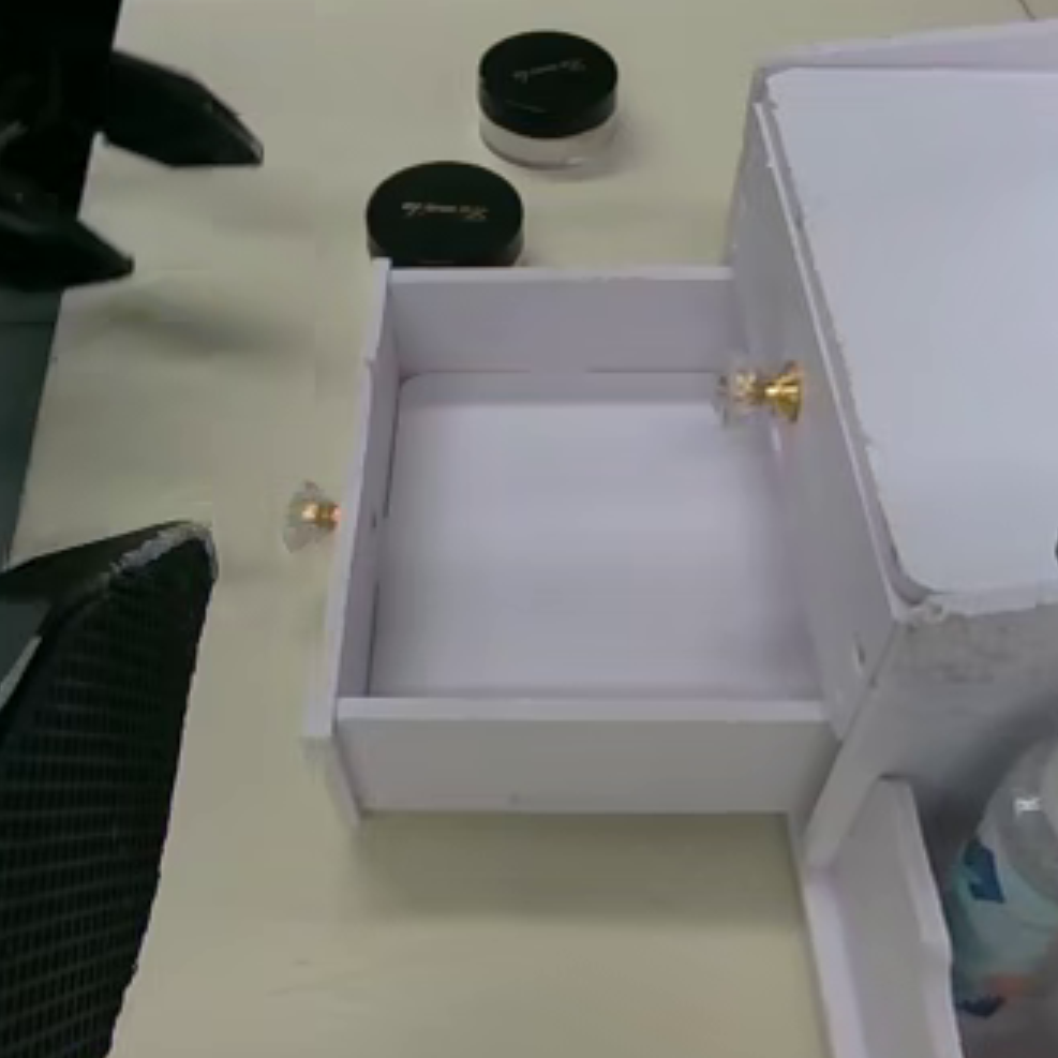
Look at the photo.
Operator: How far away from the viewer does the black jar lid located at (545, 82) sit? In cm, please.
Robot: 45.9
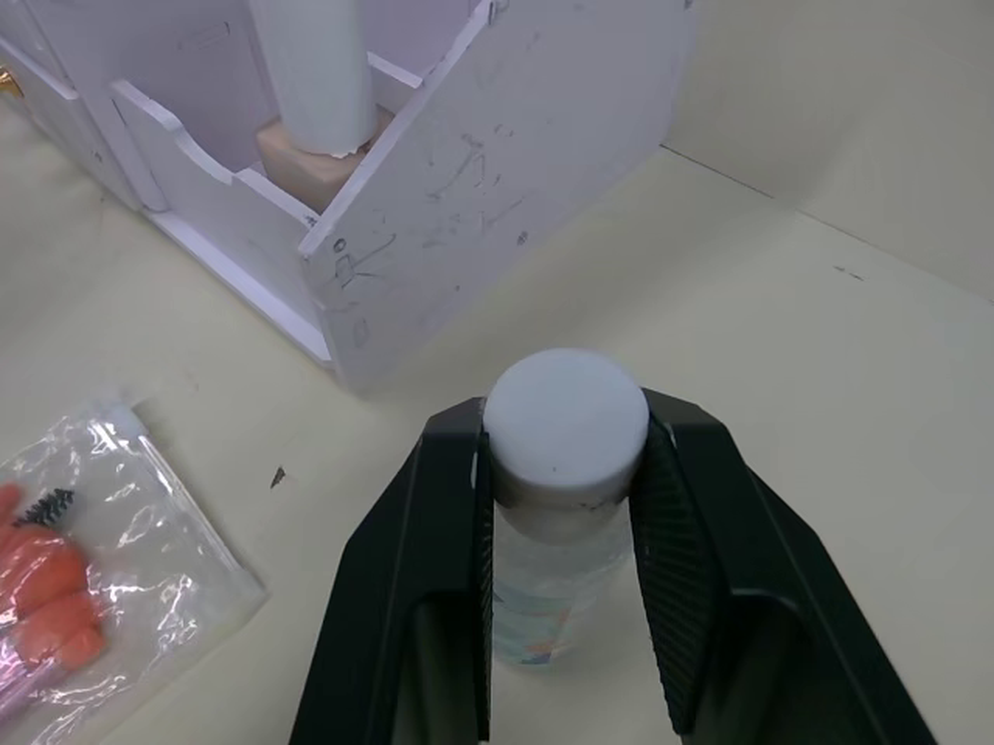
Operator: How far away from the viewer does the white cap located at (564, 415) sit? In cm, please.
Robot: 8.3
